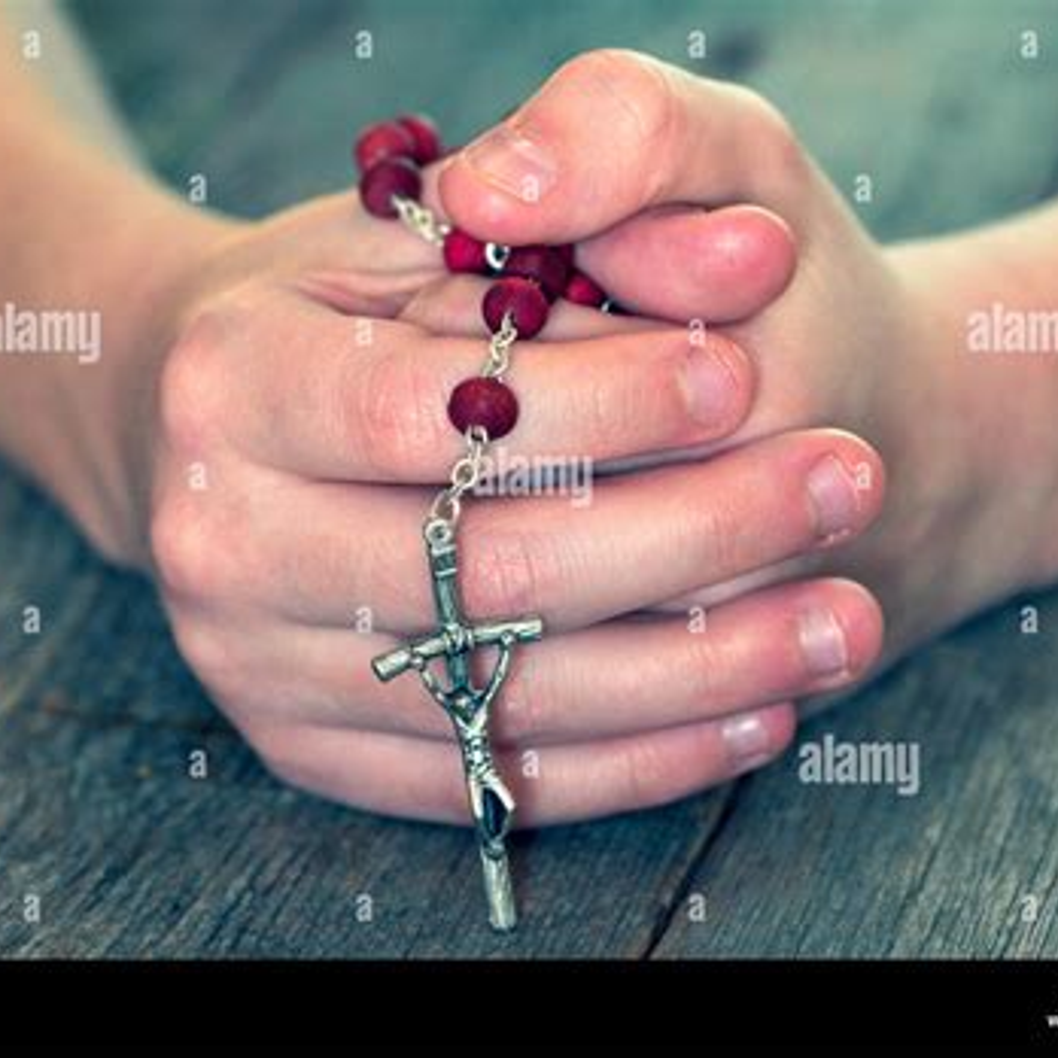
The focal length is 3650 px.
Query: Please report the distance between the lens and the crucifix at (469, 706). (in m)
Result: 0.396 meters
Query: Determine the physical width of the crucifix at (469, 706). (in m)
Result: 0.017 meters
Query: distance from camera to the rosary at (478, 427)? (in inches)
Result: 15.3 inches
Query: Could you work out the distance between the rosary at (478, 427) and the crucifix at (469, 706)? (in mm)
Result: 31 millimeters
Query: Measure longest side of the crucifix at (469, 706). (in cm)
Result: 4.5 centimeters
